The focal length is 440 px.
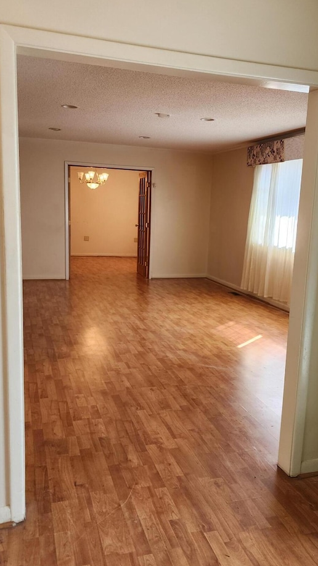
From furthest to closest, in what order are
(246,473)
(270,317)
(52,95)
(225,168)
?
(225,168) > (270,317) > (52,95) > (246,473)

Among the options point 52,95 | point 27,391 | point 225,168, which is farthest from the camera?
point 225,168

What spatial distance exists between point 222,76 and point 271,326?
412 centimetres

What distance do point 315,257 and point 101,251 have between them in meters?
9.80

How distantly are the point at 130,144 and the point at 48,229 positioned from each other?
6.92 feet

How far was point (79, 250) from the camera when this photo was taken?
11653 mm

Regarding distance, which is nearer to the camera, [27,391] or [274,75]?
[274,75]

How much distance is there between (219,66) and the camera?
201cm

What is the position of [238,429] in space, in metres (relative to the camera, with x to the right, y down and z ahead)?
(0.54, 0.99, 2.99)

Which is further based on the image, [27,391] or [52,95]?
[52,95]

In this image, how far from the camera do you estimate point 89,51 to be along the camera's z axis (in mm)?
1845

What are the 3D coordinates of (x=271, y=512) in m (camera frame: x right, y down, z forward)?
(0.55, 1.13, 2.15)

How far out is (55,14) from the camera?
1788mm

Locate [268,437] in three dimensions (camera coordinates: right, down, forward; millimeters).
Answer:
(720, 1014, 2892)

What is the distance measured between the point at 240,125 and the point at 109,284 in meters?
3.59

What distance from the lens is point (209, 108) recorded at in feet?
15.4

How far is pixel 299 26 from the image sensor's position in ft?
6.90

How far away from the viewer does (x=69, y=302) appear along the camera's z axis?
6472 mm

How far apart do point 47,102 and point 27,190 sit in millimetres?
3283

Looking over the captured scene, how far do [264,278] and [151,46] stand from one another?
5.35m

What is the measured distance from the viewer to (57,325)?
17.2ft

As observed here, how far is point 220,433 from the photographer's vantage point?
2917 millimetres

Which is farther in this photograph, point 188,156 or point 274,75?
point 188,156
